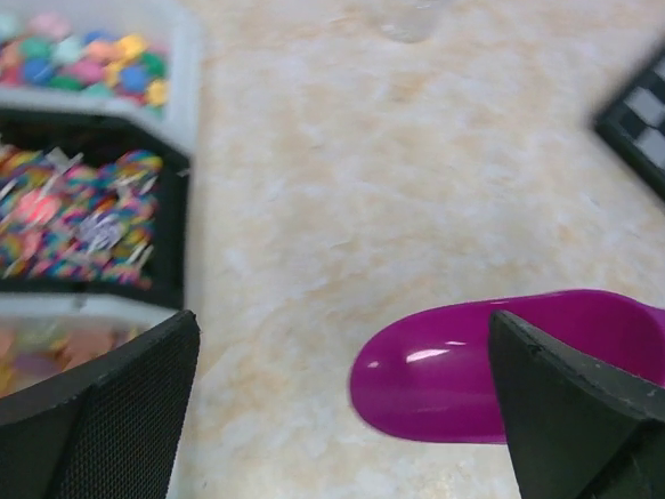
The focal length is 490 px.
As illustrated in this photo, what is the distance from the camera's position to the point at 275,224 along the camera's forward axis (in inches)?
16.00

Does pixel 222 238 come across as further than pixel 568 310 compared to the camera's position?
Yes

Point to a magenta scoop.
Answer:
(443, 379)

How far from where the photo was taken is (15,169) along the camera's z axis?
1.070ft

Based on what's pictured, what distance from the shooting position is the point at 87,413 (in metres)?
0.08

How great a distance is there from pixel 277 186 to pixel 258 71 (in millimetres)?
116

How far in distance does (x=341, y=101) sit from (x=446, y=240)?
0.16 metres

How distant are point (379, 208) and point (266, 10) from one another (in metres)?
0.22

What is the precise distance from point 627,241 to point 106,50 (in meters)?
0.50

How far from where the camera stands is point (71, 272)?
1.065 feet

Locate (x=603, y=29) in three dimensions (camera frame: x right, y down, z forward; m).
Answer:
(0.324, -0.262, 0.580)

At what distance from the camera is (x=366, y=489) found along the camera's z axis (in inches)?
13.95

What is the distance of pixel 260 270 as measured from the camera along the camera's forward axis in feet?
1.28

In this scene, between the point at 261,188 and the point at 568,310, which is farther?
the point at 261,188

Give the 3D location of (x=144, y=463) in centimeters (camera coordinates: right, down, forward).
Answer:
(-4.1, 4.6, 10.6)

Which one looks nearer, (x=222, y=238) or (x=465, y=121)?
(x=222, y=238)

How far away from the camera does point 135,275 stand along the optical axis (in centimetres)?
33.8

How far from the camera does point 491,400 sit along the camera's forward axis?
18.8cm
